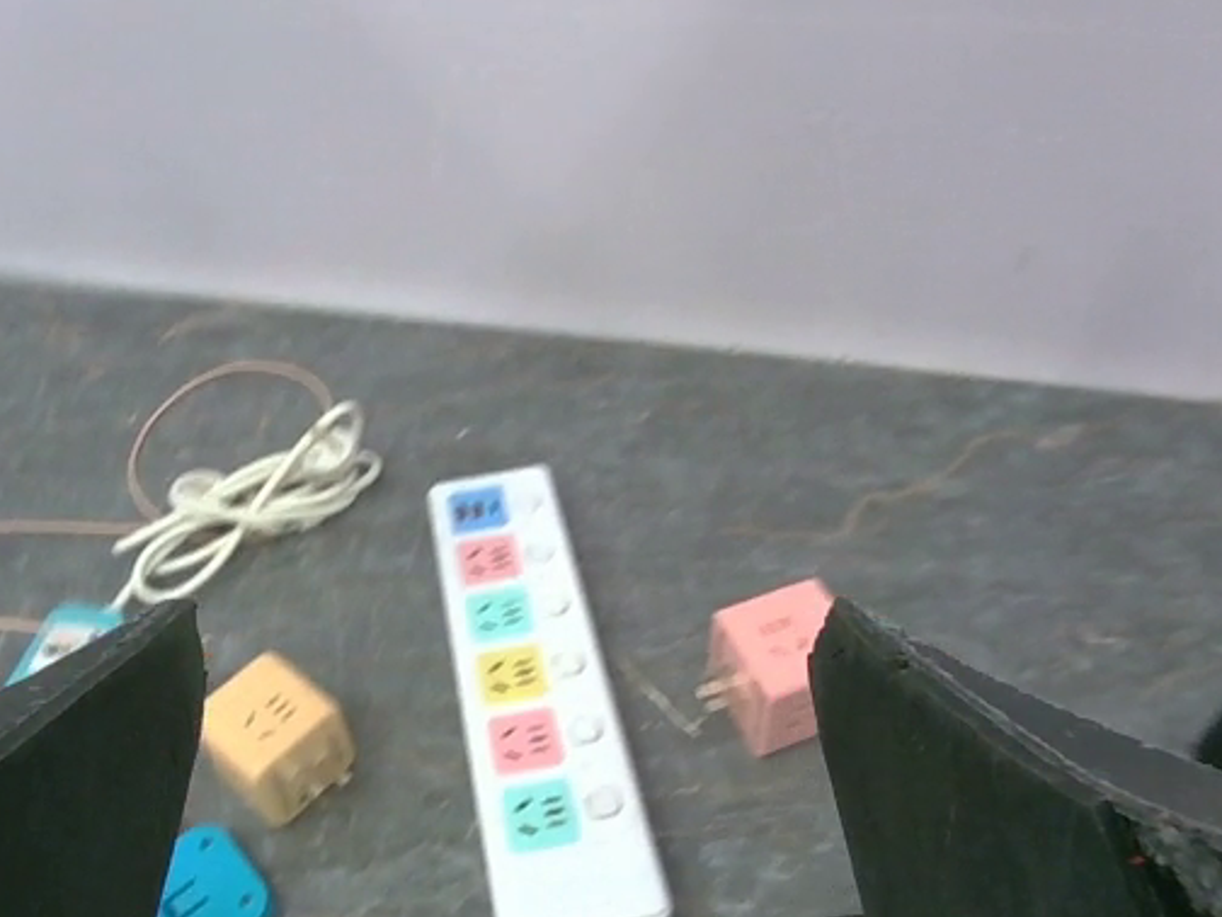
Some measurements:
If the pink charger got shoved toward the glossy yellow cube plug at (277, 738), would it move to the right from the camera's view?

No.

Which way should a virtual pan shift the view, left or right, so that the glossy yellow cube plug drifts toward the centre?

Left.

